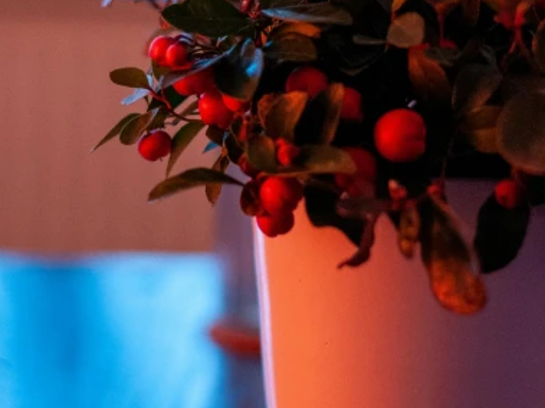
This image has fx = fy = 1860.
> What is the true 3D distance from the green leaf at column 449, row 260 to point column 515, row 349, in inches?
Straight line: 3.4 in.
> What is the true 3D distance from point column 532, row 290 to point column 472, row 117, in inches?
Straight line: 3.2 in.
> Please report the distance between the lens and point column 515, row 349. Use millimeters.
Looks like 679 mm.
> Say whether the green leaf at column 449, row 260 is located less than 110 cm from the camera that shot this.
yes
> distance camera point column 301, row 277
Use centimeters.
Roughly 69.7 cm.
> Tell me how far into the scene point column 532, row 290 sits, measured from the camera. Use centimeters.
Close to 68.2 cm.
